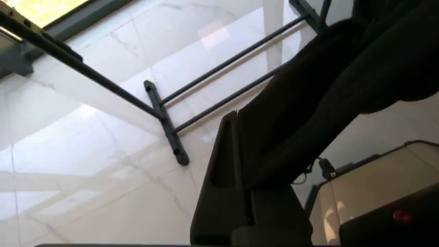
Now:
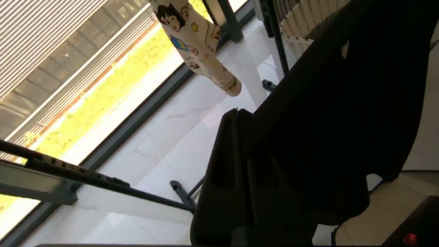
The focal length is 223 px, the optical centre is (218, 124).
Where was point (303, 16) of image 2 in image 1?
out of view
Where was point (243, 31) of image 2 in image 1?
out of view
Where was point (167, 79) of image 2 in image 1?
out of view
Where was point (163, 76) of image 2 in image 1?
out of view
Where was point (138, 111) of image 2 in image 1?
out of view
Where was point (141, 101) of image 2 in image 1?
out of view
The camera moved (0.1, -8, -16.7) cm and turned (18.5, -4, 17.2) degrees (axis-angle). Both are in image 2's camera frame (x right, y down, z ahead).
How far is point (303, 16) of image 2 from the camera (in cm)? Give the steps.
In image 1: out of view, so can't triangulate
Depth by eye ≈ 91.6 cm
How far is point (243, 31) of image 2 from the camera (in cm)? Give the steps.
In image 1: out of view, so can't triangulate
Depth by eye ≈ 153.6 cm
